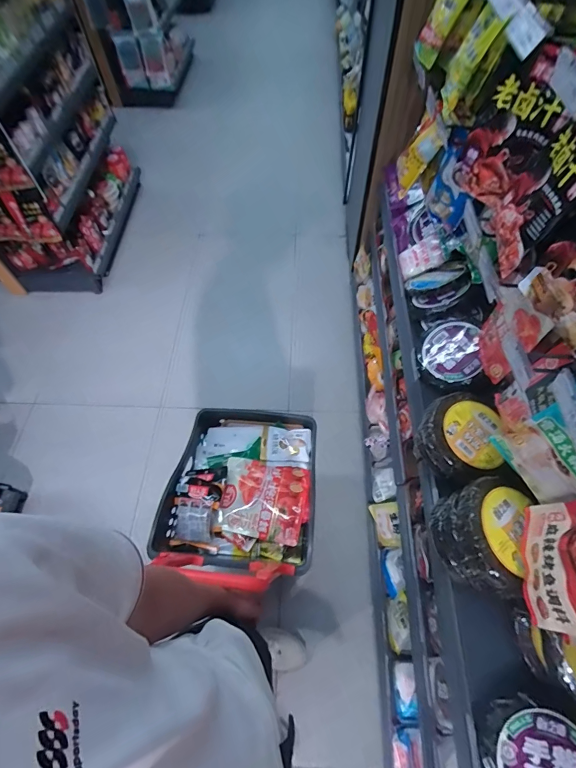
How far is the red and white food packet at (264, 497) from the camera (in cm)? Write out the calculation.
Edge pixels: (221, 496), (310, 513)
Real span ≈ 25.4 cm
Span in pixels = √((310 − 221)² + (513 − 496)²) = 91 px
Focal length ≈ 380 px
Depth = focal length × real span / span in pixels = 380 × 25.4 / 91 = 106.1 cm
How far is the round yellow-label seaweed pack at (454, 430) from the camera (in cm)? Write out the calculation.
Edge pixels: (416, 432), (502, 433)
Real span ≈ 20.1 cm
Span in pixels = √((502 − 416)² + (433 − 432)²) = 86 px
Depth = focal length × real span / span in pixels = 380 × 20.1 / 86 = 88.8 cm
